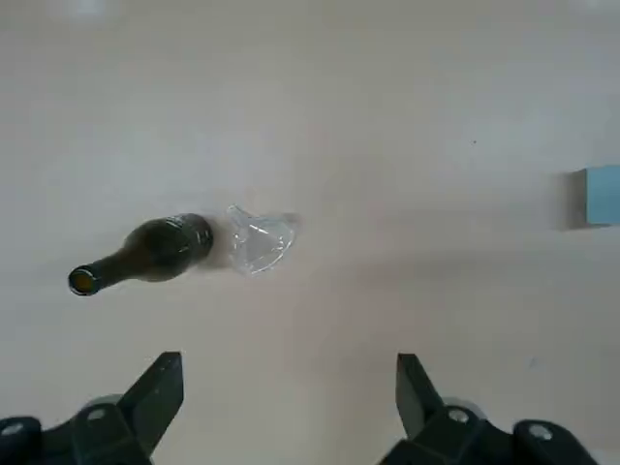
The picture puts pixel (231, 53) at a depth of 598 mm.
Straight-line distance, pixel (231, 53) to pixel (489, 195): 480 mm.
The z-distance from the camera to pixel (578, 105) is 602 mm.
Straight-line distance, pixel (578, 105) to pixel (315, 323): 561 mm.
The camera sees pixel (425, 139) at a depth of 611 mm.
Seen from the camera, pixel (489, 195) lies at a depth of 621 mm.
